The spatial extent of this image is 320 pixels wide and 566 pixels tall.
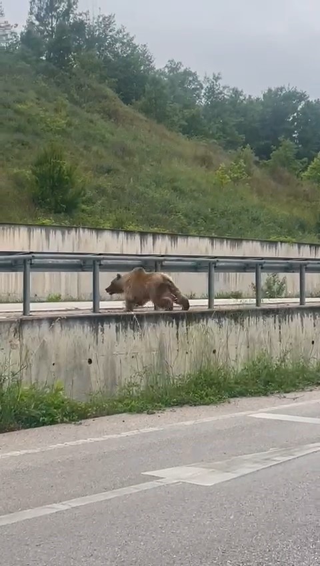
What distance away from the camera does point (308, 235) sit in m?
44.2

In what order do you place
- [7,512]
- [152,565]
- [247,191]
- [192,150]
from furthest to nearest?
[192,150] > [247,191] > [7,512] > [152,565]

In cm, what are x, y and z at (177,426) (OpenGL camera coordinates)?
(20, -160, -888)

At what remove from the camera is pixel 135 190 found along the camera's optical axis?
40438mm

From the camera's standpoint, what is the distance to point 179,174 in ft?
152

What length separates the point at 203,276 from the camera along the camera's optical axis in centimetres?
2533

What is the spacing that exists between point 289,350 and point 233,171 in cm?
3931

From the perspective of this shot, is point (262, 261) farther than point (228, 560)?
Yes

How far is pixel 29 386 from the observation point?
30.3 ft

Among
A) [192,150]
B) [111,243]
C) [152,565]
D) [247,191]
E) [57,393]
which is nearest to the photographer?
[152,565]

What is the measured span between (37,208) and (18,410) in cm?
2371

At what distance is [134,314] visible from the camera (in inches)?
424

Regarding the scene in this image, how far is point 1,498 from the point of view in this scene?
6055 mm

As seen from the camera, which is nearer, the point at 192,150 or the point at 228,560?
the point at 228,560

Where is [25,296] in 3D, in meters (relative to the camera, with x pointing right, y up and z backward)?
(-1.68, -0.17, -9.88)

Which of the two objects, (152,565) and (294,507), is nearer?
(152,565)

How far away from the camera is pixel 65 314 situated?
10.1 m

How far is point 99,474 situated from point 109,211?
96.7 feet

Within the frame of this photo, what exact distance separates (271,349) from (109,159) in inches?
1366

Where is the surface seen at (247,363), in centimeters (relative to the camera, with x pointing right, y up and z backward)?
(133, -123, -1214)

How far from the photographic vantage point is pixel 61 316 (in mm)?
9859

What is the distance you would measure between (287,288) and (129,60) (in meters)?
59.2

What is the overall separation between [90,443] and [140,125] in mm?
54922
